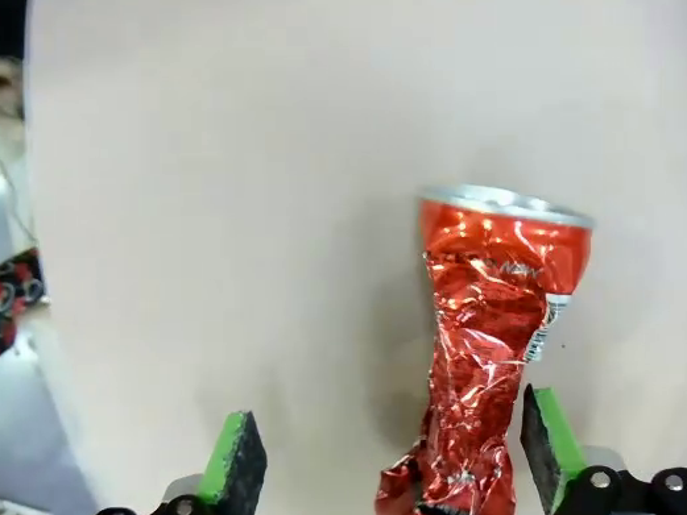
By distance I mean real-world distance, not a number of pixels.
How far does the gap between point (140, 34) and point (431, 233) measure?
0.468 ft

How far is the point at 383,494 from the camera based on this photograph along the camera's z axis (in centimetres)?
15.0

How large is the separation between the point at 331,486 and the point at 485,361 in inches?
4.24

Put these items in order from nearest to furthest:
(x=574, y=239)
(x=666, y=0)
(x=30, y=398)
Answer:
(x=574, y=239) < (x=666, y=0) < (x=30, y=398)

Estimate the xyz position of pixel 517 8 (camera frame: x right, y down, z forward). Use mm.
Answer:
(59, -87, 143)

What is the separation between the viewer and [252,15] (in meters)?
0.16

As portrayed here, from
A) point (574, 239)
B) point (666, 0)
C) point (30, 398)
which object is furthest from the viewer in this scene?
point (30, 398)

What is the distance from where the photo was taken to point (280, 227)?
0.17 metres

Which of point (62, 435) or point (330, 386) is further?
point (62, 435)

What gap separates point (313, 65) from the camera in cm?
15.9

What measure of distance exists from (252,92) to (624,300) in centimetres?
15.5

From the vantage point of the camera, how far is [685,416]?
6.15 inches

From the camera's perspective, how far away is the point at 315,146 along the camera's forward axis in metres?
0.16

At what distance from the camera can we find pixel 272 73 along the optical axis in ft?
0.53

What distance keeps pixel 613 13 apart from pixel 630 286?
10.0cm

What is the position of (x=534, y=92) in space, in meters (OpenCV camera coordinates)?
(0.064, -0.057, 0.148)

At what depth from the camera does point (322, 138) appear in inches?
6.42

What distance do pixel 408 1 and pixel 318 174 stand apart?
6.9 cm

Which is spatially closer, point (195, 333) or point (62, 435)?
point (195, 333)

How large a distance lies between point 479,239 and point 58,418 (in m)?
1.72

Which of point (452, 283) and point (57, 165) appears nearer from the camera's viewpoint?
point (452, 283)

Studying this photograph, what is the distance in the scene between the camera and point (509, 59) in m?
0.15

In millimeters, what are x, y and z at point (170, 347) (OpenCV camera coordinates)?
(-72, 36, 188)
